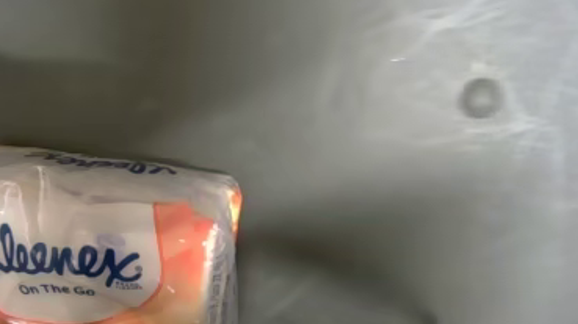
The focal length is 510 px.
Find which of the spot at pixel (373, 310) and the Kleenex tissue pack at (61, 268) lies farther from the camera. The spot at pixel (373, 310) is the more distant one.
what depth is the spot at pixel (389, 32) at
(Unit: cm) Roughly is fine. Somewhere near 9 cm.
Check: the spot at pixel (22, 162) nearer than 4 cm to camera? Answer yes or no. No
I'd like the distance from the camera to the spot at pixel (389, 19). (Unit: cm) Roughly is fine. Somewhere near 9 cm.
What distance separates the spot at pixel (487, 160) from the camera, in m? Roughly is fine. Roughly 0.09 m from the viewpoint.
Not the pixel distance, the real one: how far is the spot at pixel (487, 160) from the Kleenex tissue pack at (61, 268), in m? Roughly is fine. Looks like 0.08 m.
